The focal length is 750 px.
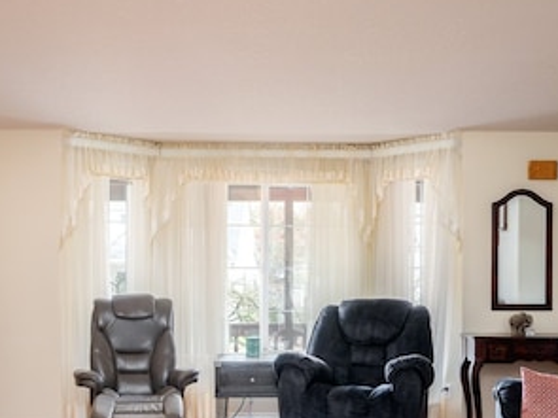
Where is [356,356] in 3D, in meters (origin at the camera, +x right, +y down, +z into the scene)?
(0.55, 1.05, 5.25)

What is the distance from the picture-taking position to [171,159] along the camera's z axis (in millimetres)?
6009

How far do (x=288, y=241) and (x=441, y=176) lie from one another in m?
1.30

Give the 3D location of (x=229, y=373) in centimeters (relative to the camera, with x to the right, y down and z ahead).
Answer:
(-35, 118, 531)

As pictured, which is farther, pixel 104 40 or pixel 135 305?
pixel 135 305

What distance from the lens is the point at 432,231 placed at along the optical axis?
567 centimetres

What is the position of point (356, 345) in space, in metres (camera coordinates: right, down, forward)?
(0.55, 0.97, 5.28)

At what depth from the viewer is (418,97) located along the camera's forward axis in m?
5.01

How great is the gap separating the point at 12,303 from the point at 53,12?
2325 millimetres

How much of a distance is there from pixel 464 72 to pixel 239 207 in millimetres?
2172

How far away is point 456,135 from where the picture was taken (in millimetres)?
5563

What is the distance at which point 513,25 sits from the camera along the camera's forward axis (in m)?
4.15

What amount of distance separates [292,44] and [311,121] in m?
1.11

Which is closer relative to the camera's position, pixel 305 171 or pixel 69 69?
pixel 69 69

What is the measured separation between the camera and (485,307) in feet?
17.8

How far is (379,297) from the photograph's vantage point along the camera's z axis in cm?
569

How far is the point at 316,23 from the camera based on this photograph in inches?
164

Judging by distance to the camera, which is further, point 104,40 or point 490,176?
point 490,176

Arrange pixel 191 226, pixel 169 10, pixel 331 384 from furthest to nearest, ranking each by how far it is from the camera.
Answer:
pixel 191 226 → pixel 331 384 → pixel 169 10

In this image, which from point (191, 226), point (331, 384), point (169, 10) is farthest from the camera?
point (191, 226)

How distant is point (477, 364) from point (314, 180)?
1901 mm

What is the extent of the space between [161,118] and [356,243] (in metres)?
1.77

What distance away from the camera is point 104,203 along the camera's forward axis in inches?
227
